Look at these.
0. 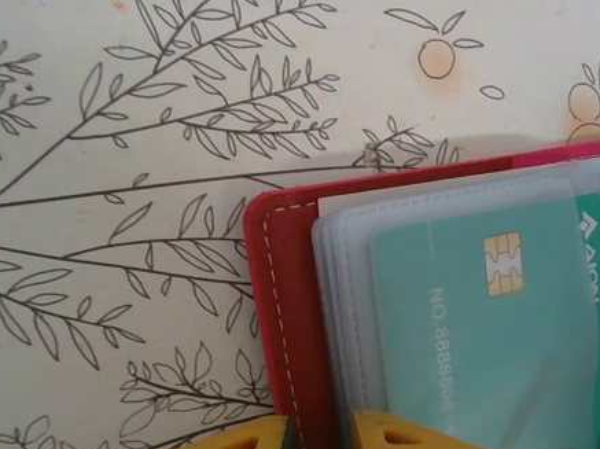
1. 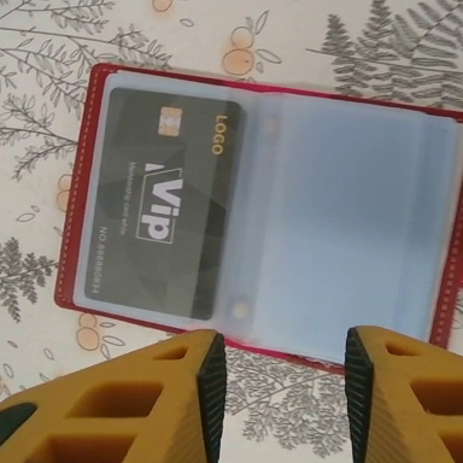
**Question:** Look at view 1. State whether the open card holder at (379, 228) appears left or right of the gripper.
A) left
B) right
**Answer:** B

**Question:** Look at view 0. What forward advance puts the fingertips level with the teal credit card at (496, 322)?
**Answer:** 1.5 cm

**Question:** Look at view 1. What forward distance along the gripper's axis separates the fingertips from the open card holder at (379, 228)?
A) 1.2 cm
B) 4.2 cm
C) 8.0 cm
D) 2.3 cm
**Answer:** C

